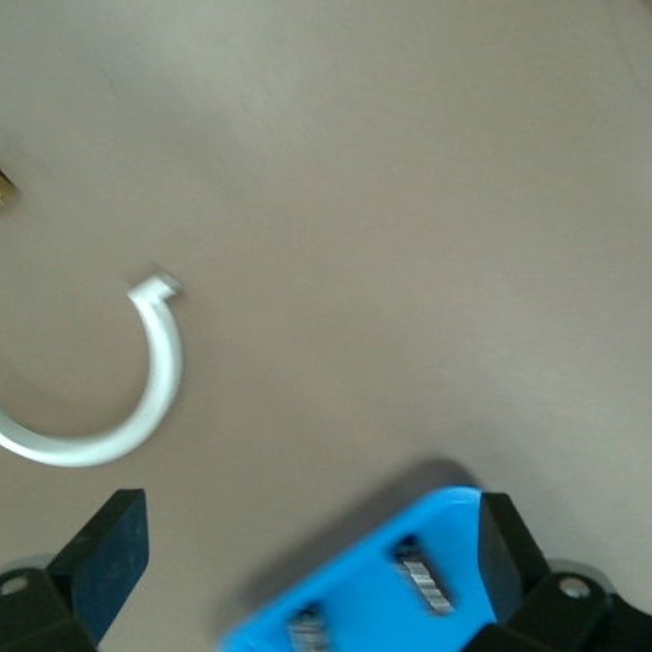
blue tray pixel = <358, 594>
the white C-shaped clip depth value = 16.5 inches.
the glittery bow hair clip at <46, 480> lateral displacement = Not in frame.
